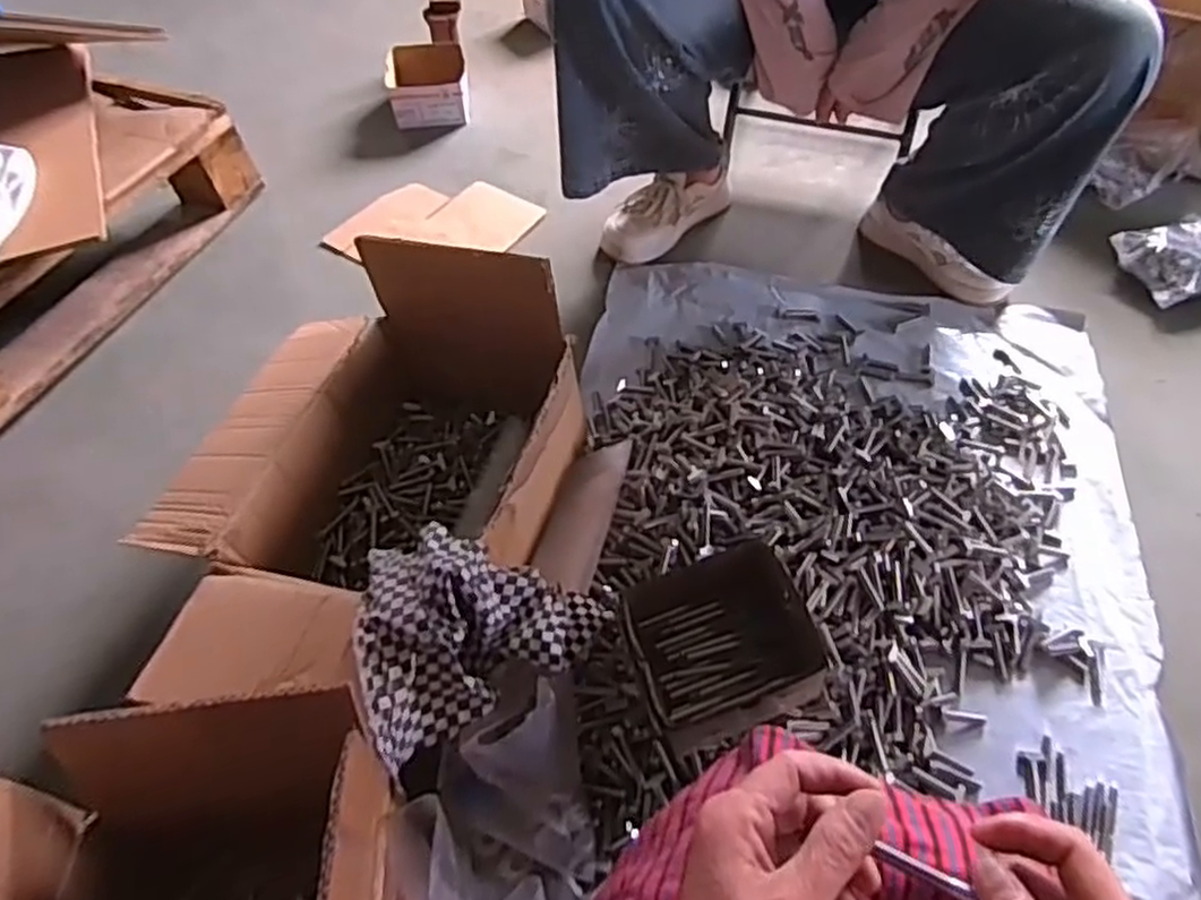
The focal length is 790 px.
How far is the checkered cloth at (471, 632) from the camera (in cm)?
71.0
